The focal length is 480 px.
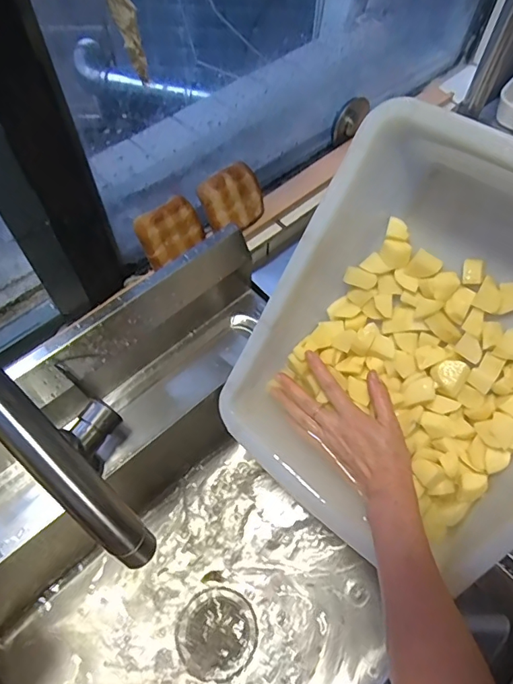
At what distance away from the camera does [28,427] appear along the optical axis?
238 millimetres

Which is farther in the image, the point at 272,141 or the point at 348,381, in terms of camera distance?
the point at 272,141

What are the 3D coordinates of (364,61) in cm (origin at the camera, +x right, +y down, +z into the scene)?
(24.4, -63.3, 107.9)

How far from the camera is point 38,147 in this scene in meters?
0.433

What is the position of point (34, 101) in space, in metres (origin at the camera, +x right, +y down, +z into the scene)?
(-0.190, -0.206, 0.409)

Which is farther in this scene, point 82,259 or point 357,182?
point 82,259

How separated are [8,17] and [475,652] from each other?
0.574 m

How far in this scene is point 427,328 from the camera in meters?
0.513

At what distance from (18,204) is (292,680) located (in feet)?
2.215

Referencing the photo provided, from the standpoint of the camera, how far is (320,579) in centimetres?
71.0

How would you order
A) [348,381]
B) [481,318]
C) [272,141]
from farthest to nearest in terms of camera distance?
[272,141] → [348,381] → [481,318]

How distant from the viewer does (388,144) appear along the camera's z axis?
425 millimetres

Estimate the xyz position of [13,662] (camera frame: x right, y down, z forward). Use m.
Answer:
(-0.326, 0.429, 0.640)

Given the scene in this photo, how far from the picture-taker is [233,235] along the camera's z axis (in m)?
0.608

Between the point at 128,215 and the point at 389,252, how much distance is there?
18.51 inches

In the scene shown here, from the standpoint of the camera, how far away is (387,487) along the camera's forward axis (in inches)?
18.37

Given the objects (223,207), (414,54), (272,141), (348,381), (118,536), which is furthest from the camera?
(414,54)

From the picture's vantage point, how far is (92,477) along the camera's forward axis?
243mm

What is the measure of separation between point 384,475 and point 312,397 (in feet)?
0.388

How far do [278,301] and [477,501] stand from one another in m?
0.289

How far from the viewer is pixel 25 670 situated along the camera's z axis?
0.638m

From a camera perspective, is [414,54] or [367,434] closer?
[367,434]

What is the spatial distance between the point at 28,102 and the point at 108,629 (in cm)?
65.7
